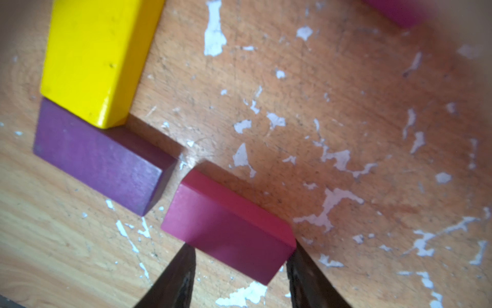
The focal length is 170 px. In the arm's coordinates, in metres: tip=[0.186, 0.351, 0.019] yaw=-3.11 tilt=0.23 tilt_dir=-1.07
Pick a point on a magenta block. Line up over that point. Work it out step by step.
Magenta block: at (228, 226)
Going straight down, the gripper lands at: (242, 250)
Error right in the picture ≈ -0.005 m
Error up in the picture ≈ 0.020 m
Picture right, in the arm's axes = (cos(yaw), sin(yaw)) = (cos(-3.11), sin(-3.11)) = (-1.000, -0.032)
Picture up, in the arm's axes = (-sin(yaw), cos(yaw)) = (0.032, -1.000)
Move = error right · picture right + error up · picture up = -0.005 · (-1.000, -0.032) + 0.020 · (0.032, -1.000) = (0.006, -0.020) m
New position = tip + move = (0.186, 0.351) + (0.006, -0.020) = (0.192, 0.331) m
Length of the move = √(0.006² + (-0.020)²) = 0.021 m
Lined up already (within 0.02 m)? 0.021 ≥ 0.02, so no
